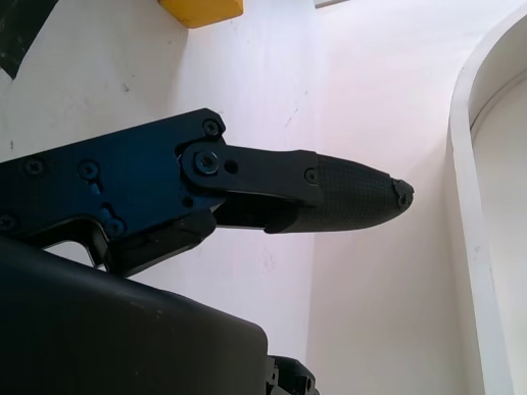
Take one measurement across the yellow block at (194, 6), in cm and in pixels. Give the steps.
Actual size ~ 5.5 cm
Opposite edges: (162, 6), (243, 6)
Apparent size = 243 - 162 = 81 px
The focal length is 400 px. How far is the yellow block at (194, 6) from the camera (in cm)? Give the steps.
Distance = focal length * actual size / apparent size = 400 * 5.5 / 81 = 27.2 cm
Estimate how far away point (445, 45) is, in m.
0.874
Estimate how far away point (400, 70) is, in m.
0.881
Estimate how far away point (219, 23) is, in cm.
35.2
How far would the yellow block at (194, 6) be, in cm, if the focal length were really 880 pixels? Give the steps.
Distance = focal length * actual size / apparent size = 880 * 5.5 / 81 = 59.8 cm
